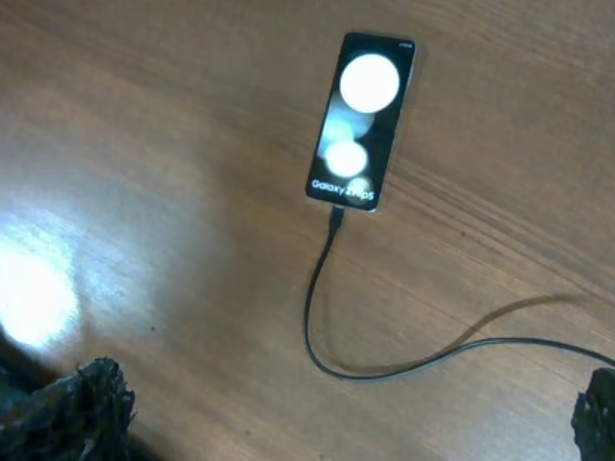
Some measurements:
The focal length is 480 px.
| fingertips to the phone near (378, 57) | 406 mm |
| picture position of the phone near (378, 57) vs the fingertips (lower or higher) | higher |
